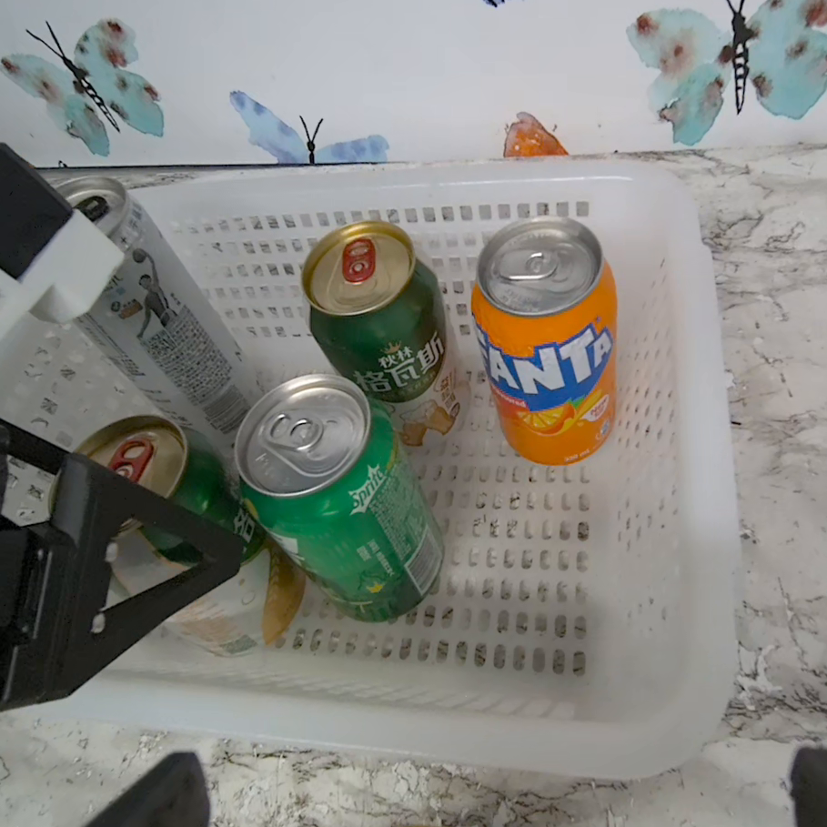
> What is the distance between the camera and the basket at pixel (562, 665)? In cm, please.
~28.4cm
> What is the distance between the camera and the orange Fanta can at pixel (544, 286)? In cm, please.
~25.0cm
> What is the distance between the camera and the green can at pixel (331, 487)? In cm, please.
~21.8cm
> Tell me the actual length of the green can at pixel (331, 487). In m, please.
~0.113m
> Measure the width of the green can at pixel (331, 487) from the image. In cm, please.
~5.7cm
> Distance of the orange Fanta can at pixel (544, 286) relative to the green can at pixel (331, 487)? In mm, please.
~113mm
